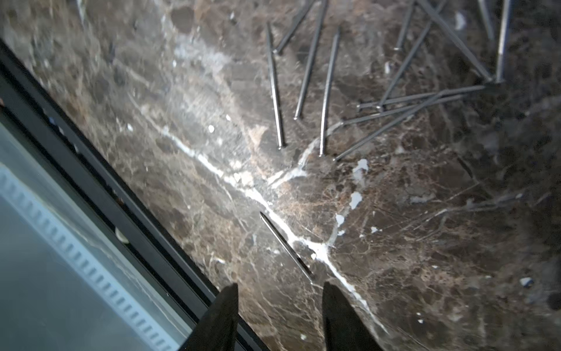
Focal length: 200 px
- If the gripper moves 3 inches in the direction it points, is it still short of the black rail at pixel 105,188, or not?
= Yep
- What lateral offset separates the single nail at pixel 285,245 from the gripper's fingertips, in inches?
= 0.2 right
- The black rail at pixel 105,188: left or right of the hand?
= left
- With 2 inches more along my pointing direction, would I still be short of the single nail at pixel 285,245?
= Yep
